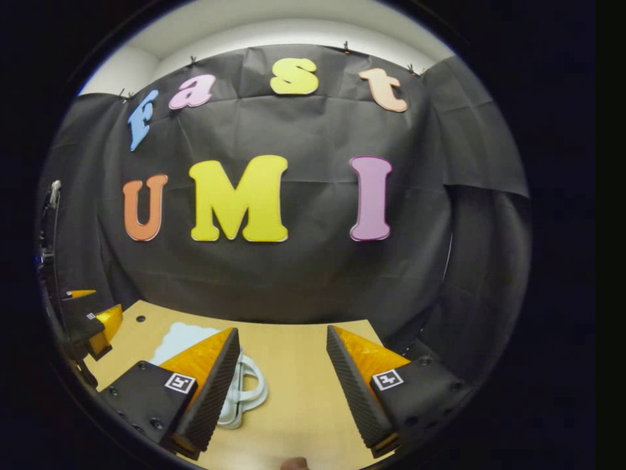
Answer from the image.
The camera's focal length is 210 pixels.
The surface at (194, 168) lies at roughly 68.0 cm from the camera.
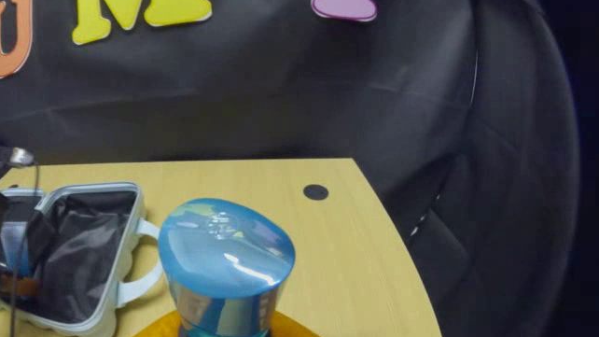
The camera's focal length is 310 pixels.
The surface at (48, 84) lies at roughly 60.1 cm from the camera.
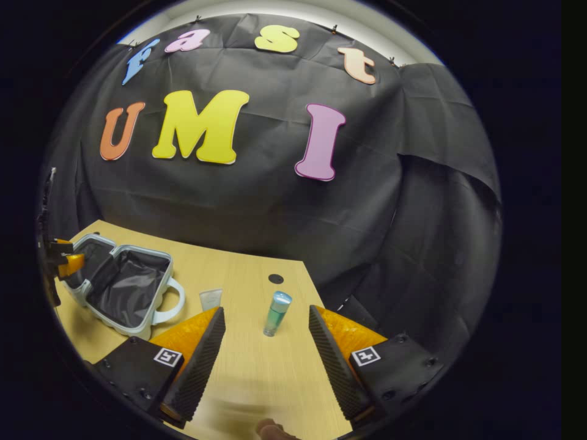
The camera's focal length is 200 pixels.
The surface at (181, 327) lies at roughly 9.1 cm from the camera.
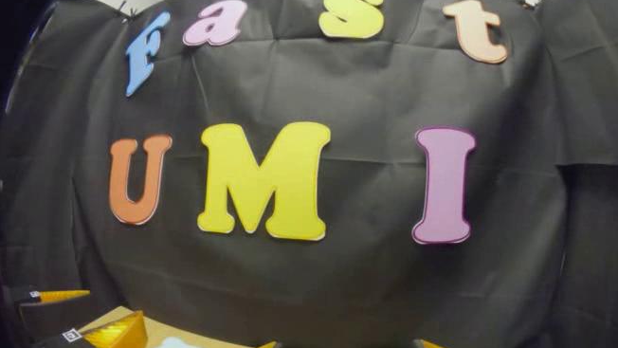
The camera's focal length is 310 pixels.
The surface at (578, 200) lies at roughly 69.7 cm from the camera.
